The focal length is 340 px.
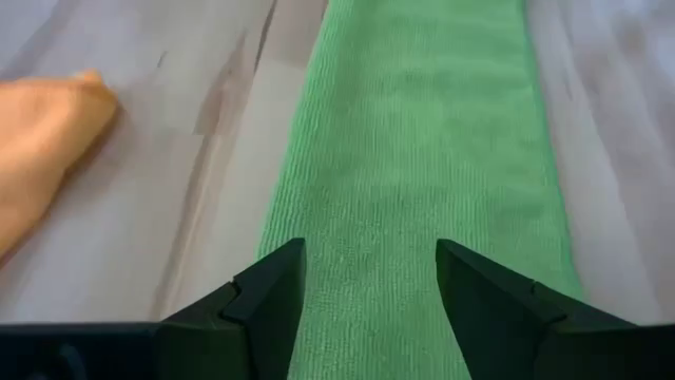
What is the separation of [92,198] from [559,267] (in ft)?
0.752

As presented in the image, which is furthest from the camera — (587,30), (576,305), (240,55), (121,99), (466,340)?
(587,30)

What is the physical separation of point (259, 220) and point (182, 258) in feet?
0.123

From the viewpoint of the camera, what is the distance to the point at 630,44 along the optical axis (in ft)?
0.878

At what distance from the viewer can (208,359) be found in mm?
45

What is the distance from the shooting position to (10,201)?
13.9 centimetres

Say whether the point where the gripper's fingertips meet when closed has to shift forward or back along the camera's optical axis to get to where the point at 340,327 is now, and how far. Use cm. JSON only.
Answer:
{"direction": "forward", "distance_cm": 3.5}

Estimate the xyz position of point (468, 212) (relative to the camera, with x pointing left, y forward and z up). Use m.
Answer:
(-0.067, 0.179, -0.010)

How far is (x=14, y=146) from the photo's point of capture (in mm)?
143

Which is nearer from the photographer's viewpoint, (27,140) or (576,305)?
(576,305)

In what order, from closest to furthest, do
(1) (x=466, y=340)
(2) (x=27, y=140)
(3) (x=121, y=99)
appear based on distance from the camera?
(1) (x=466, y=340), (2) (x=27, y=140), (3) (x=121, y=99)

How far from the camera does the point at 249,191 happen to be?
0.558 ft

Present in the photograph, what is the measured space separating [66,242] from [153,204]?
0.123 ft

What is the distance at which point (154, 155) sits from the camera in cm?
17.3

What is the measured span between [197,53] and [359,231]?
14.8 cm

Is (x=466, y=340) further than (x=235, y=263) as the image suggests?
No

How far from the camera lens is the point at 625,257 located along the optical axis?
178 mm

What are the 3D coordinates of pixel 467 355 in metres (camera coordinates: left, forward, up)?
(-0.032, 0.085, -0.041)

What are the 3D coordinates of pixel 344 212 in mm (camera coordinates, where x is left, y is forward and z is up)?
(-2, 169, -10)

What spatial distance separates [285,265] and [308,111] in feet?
0.410

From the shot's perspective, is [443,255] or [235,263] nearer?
[443,255]

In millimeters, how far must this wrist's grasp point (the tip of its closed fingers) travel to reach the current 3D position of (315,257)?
52

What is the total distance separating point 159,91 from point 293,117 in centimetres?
7.7

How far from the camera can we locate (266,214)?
16.5cm

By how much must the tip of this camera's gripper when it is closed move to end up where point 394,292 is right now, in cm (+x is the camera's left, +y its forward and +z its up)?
(-1.5, 4.5, -2.6)

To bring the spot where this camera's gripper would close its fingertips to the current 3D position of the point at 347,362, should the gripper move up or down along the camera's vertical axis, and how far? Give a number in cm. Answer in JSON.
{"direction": "down", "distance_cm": 5.0}

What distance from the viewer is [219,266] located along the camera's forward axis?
15.2cm
